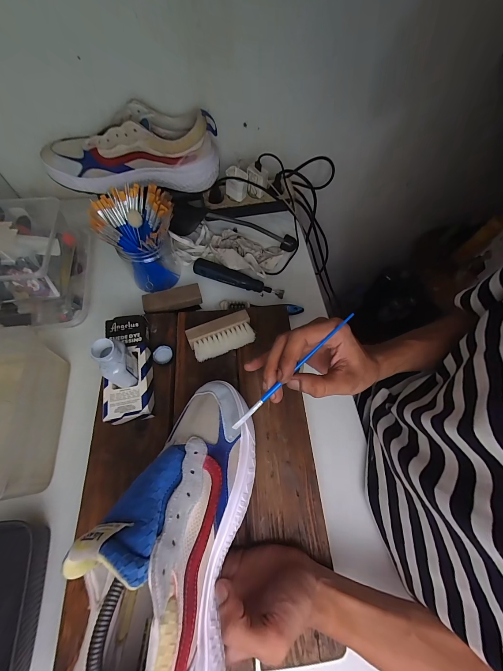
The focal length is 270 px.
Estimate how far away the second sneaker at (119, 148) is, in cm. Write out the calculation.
Edges: (40, 151), (217, 147)
Physical size across the line of sight ≈ 31.0 cm
Apparent size = sqrt((217 - 40)^2 + (151 - 147)^2) = 177 px
Distance from the camera = focal length * physical size / apparent size = 270 * 31.0 / 177 = 47.3 cm
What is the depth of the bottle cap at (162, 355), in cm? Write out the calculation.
Edges: (152, 355), (173, 355)
Physical size across the line of sight ≈ 3.1 cm
Apparent size = 173 - 152 = 21 px
Distance from the camera = focal length * physical size / apparent size = 270 * 3.1 / 21 = 39.9 cm
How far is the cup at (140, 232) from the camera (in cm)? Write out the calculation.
Edges: (147, 185), (147, 292)
Physical size across the line of sight ≈ 18.1 cm
Apparent size = 292 - 185 = 107 px
Distance from the camera = focal length * physical size / apparent size = 270 * 18.1 / 107 = 45.7 cm
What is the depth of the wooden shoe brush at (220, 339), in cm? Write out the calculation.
Edges: (190, 348), (250, 325)
Physical size across the line of sight ≈ 9.5 cm
Apparent size = sqrt((250 - 190)^2 + (348 - 325)^2) = 64 px
Distance from the camera = focal length * physical size / apparent size = 270 * 9.5 / 64 = 40.1 cm
